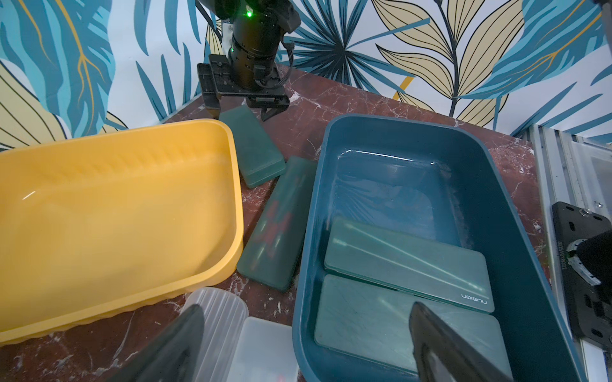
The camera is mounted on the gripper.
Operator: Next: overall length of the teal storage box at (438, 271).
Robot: 196 millimetres
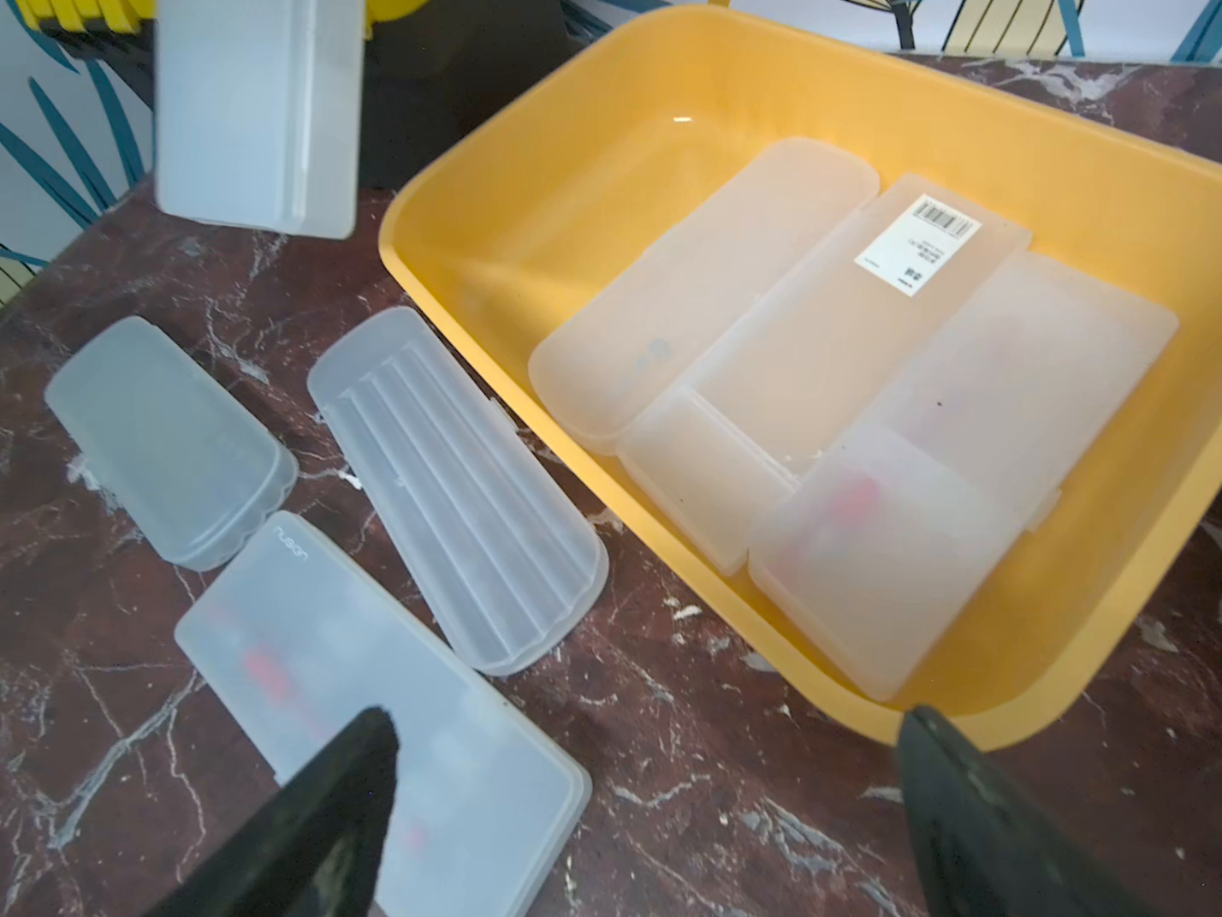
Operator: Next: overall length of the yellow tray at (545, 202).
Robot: 361 millimetres
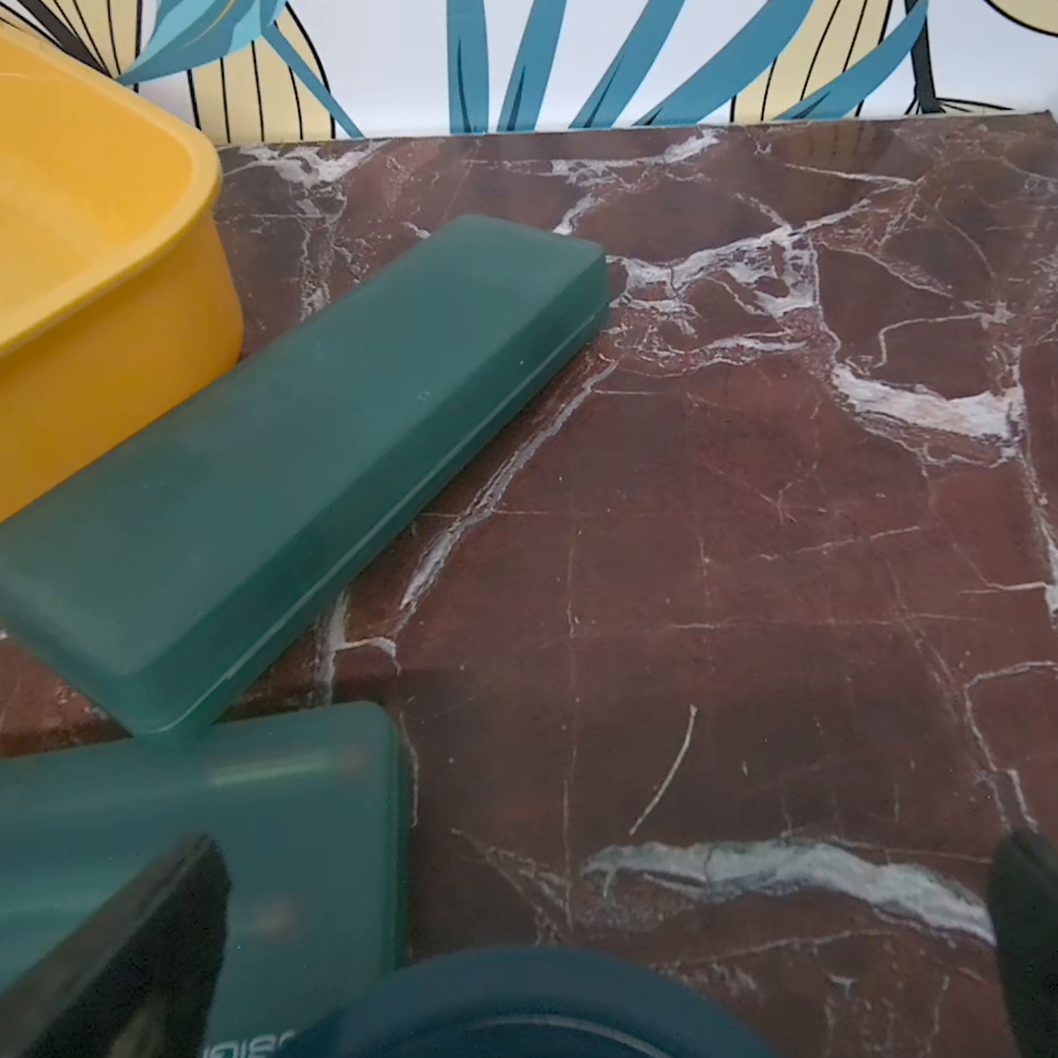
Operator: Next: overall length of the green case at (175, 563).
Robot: 187 millimetres
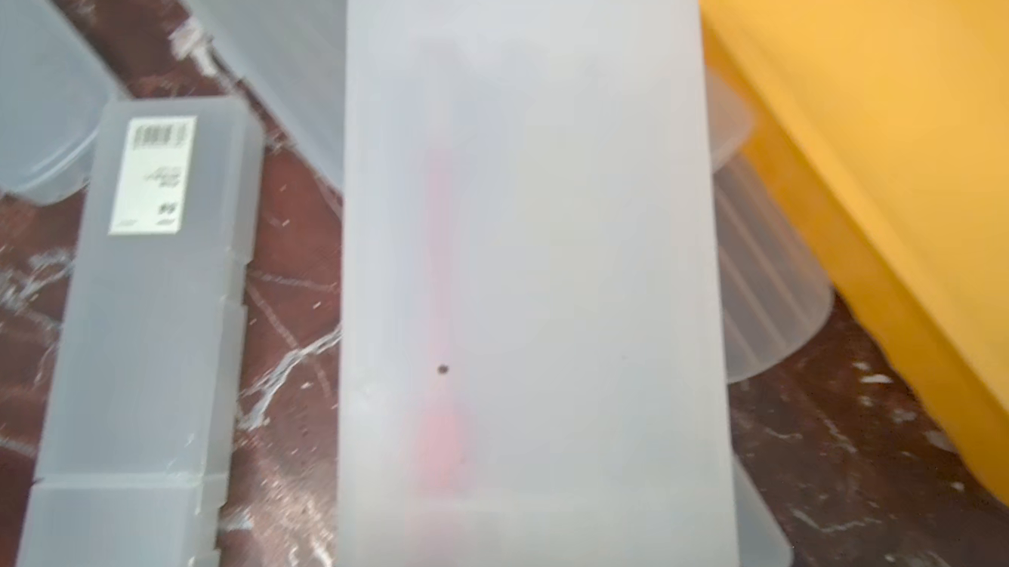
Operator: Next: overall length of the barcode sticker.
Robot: 56 millimetres
